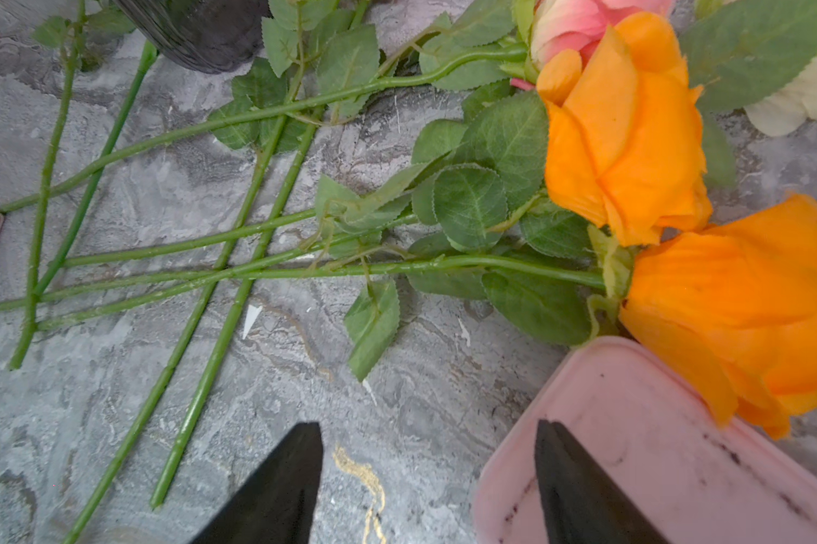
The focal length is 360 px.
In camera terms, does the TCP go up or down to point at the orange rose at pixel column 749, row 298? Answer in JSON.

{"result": "up"}

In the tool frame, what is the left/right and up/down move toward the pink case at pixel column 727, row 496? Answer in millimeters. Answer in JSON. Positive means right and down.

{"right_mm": 92, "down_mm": 31}

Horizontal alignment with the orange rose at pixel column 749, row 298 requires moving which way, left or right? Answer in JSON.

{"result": "right"}

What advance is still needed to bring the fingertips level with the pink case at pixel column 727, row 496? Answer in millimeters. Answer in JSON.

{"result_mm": 5}

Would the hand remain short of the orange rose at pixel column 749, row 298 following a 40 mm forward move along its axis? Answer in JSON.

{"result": false}

